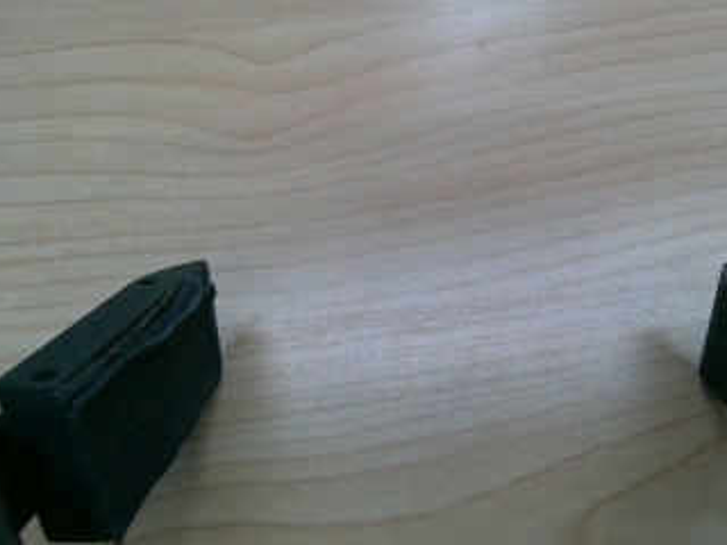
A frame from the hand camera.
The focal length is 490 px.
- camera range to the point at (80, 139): 14.0 centimeters.
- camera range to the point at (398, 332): 10.8 centimeters.
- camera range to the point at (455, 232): 11.7 centimeters.
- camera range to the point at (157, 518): 8.7 centimeters.
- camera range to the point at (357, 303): 11.2 centimeters.
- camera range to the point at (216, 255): 12.1 centimeters.
